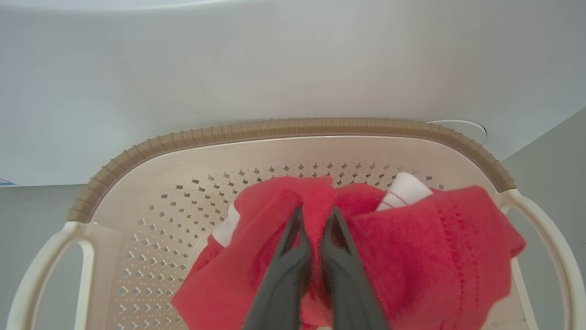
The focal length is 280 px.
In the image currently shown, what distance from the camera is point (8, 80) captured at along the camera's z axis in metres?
0.16

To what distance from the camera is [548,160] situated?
356 mm

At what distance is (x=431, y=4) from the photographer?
0.395 ft

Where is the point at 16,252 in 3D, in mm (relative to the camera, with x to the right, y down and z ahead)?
(-293, 93, 302)

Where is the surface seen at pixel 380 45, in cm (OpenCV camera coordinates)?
(4.7, -6.3, 14.4)

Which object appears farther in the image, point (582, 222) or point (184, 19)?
point (582, 222)

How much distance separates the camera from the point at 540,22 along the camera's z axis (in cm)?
12.7

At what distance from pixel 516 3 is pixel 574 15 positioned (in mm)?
37

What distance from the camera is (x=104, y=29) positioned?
0.443 feet

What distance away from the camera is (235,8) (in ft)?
0.41

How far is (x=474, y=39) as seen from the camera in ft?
0.46

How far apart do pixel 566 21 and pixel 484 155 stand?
0.273 ft

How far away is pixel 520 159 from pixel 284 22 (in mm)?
393

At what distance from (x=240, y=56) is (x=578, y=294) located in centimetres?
20.4

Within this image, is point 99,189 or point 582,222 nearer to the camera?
point 99,189

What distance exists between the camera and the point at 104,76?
164 mm

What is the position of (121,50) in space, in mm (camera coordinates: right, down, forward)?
(-86, -58, 146)

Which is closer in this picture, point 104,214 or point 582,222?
point 104,214

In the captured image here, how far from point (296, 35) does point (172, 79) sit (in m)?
0.08

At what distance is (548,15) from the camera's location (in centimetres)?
12.3

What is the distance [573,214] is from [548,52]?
32.1 cm
